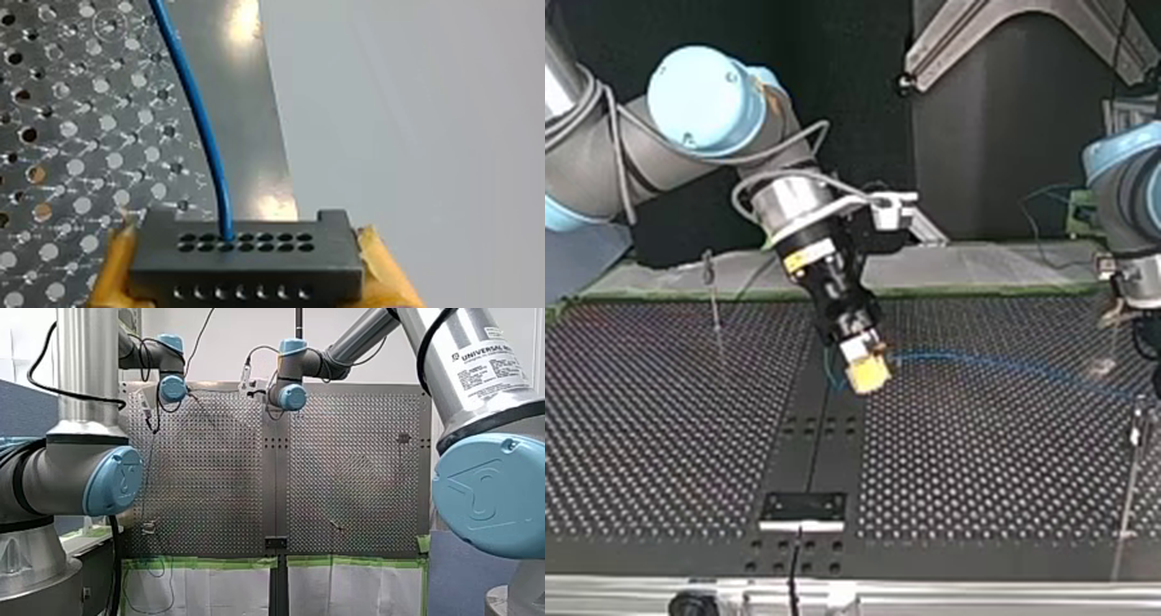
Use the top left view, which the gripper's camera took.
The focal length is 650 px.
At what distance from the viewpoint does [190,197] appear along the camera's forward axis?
13.44 inches

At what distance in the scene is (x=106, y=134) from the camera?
331 mm

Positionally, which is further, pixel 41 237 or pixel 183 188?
pixel 183 188

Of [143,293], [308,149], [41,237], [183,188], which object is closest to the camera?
[143,293]

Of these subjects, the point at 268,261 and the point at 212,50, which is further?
the point at 212,50

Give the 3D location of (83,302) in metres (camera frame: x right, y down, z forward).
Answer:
(-0.096, 0.075, 0.322)

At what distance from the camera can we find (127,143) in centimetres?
33.6

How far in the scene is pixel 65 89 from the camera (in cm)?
32.9

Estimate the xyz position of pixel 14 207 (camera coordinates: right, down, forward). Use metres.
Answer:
(-0.129, 0.027, 0.316)

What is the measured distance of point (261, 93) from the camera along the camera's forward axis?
1.171ft

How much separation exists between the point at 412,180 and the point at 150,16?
226 millimetres

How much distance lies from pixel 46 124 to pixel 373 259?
0.795ft

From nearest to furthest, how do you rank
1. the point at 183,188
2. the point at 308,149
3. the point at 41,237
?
1. the point at 41,237
2. the point at 183,188
3. the point at 308,149

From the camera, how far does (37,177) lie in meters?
0.322

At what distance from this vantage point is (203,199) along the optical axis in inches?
13.51

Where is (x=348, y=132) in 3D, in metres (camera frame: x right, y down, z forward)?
(0.053, -0.015, 0.459)

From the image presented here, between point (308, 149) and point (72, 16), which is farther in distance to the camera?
point (308, 149)

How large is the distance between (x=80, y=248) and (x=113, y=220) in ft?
0.070

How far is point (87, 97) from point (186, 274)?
23.9 centimetres

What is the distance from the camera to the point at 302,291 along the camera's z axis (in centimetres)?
11.3

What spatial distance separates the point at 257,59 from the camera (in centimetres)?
35.8

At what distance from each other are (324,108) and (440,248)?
0.425 ft

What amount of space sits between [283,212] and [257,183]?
0.83 inches
